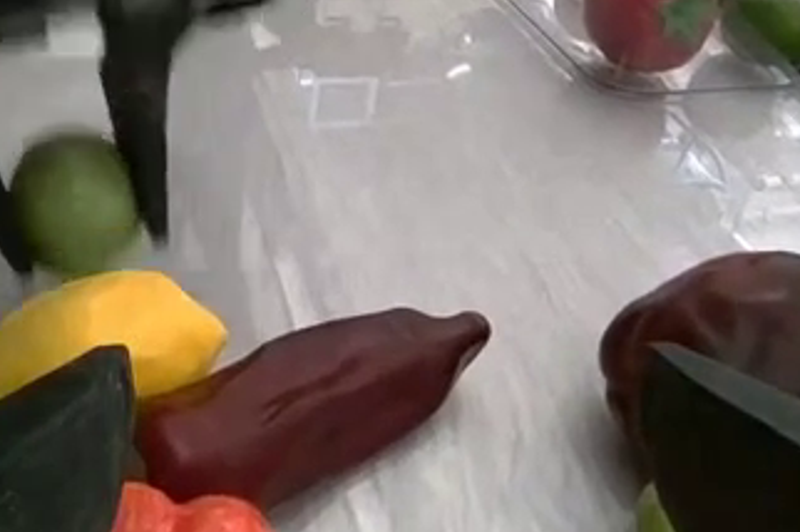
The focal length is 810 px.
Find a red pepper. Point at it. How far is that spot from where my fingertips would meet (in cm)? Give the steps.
Where the fingertips would meet: pixel (386, 385), depth ≈ 10.9 cm
Red pepper: pixel (336, 389), depth ≈ 23.5 cm
Forward = object depth − fingertip depth = 23.5 − 10.9 = 12.6 cm
Right of the fingertips ≈ -0.2 cm
Down from the fingertips ≈ 2.3 cm
Total distance = √(forward² + right² + down²) = √(12.6² + (-0.2)² + 2.3²) = 12.8 cm
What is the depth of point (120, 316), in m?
0.231
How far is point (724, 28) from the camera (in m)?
0.472
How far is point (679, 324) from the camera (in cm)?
24.2
